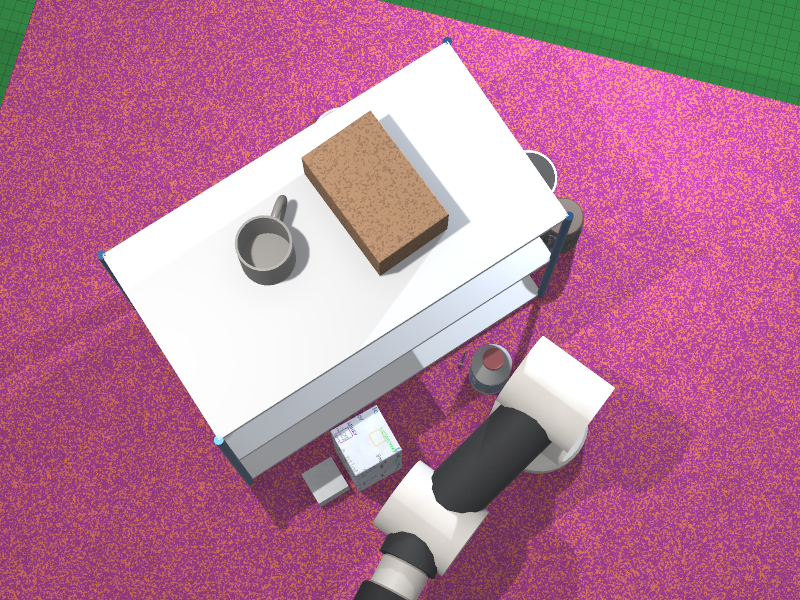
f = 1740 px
Question: How far does the mug seen at (266, 246) sit from the cube seen at (325, 481)?
(A) 0.92 meters (B) 0.47 meters (C) 0.66 meters (D) 1.29 meters
Answer: B

Question: What is the distance between the camera and the bottle seen at (490, 369)?
(A) 2.40 meters (B) 9.88 meters (C) 20.04 meters (D) 4.87 meters
Answer: A

Question: is the cube seen at (325, 481) thinner than 0.03 meters across
(A) No (B) Yes
Answer: A

Question: Tell which is farther away: the mug seen at (266, 246) or the cube seen at (325, 481).
(A) the mug (B) the cube
Answer: B

